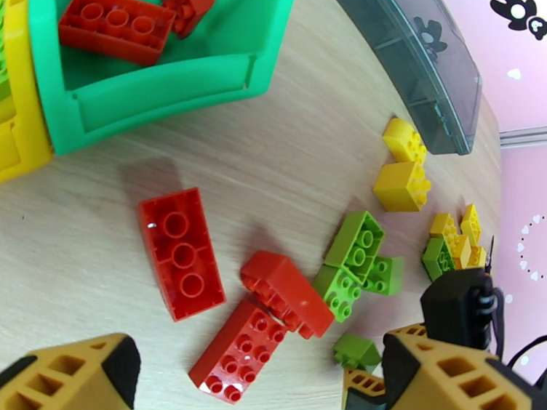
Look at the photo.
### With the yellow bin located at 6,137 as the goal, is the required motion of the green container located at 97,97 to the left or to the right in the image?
left

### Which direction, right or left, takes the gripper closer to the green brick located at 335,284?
right

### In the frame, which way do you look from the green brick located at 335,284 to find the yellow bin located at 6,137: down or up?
up

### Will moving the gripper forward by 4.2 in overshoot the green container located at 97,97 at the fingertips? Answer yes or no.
yes

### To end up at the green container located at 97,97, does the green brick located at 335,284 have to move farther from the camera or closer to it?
closer

